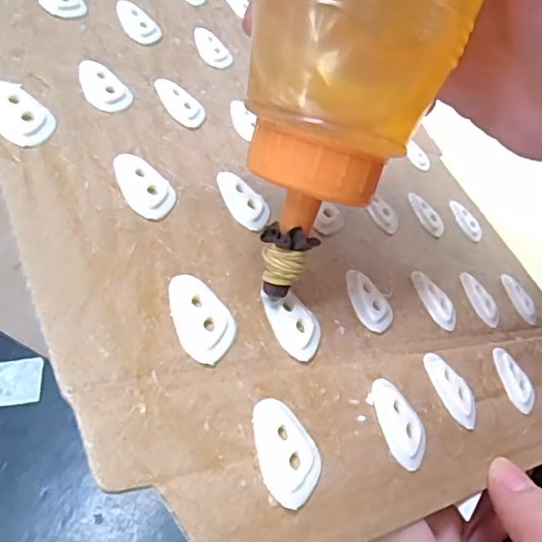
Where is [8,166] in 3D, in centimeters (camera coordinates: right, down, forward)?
(-6.8, -2.7, 15.6)

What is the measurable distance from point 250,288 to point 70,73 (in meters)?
0.097

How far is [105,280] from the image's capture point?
14.7 centimetres

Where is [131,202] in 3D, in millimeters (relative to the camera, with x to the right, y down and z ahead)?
(-39, -19, 169)

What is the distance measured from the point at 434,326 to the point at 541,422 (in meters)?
0.052

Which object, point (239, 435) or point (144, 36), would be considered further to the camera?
point (144, 36)

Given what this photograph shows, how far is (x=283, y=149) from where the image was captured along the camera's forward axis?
14.3cm

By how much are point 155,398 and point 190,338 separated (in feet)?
0.065

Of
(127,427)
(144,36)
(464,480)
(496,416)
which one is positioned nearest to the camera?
(127,427)

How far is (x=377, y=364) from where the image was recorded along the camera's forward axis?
18.0 centimetres

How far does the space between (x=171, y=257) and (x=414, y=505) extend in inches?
3.60

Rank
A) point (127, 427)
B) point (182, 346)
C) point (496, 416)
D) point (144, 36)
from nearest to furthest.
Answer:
point (127, 427), point (182, 346), point (496, 416), point (144, 36)

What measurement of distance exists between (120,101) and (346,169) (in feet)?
0.307

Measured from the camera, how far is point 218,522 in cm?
12.0

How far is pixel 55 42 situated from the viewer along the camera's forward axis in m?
0.205

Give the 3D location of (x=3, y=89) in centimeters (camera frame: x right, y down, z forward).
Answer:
(-7.7, -5.2, 17.3)

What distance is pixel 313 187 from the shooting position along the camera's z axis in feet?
0.466

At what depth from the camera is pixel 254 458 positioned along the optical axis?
0.441 ft

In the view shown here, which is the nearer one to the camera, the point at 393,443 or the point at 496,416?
the point at 393,443

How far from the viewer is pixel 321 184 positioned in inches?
5.58

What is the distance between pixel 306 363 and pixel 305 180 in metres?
0.051

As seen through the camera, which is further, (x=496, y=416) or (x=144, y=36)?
(x=144, y=36)

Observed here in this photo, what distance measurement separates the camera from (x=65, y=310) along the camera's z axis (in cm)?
13.6
